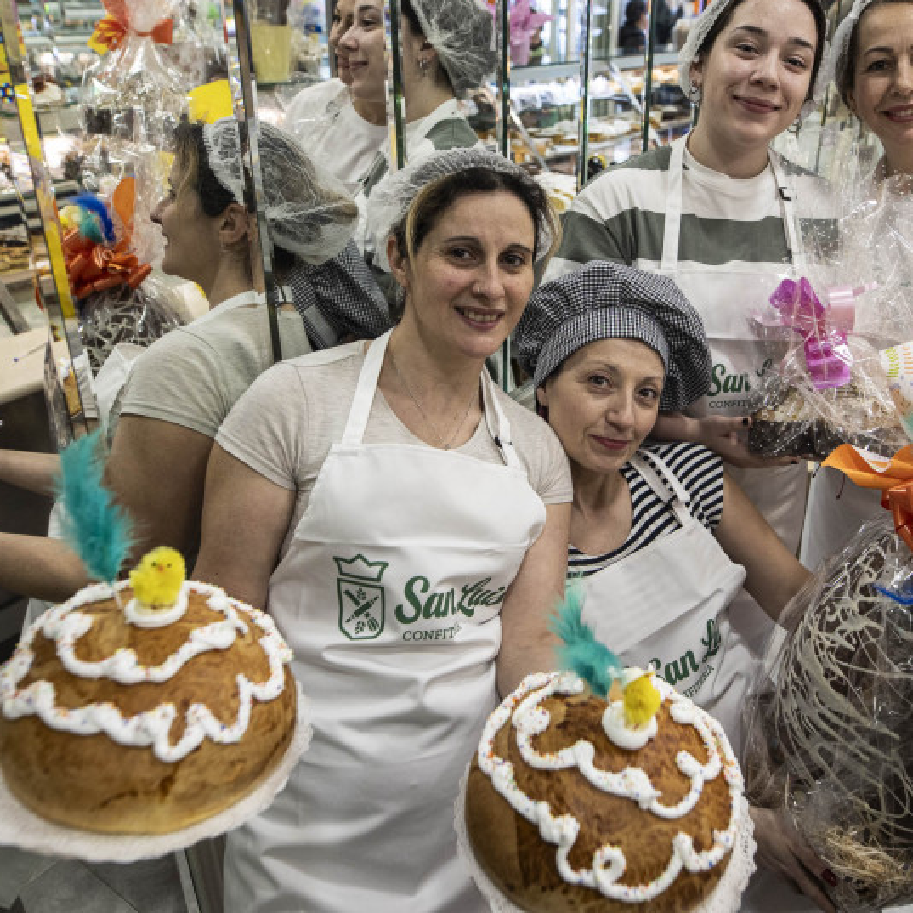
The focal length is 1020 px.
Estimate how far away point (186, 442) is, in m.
1.086
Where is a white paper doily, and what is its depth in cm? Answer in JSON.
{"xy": [65, 840], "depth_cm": 68.5}
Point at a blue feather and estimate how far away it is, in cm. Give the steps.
Pixel: (92, 509)
Edge pixels: (77, 441), (111, 580)
Size in pixels = √((111 - 77)² + (580 - 441)²) = 143 px
True size ≈ 10.3 cm
Distance from the camera = focal length × true size / size in pixels = 1020 × 10.3 / 143 = 73.5 cm
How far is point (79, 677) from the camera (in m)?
0.707
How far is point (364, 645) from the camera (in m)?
1.031
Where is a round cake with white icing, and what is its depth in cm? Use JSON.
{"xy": [145, 709], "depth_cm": 70.5}
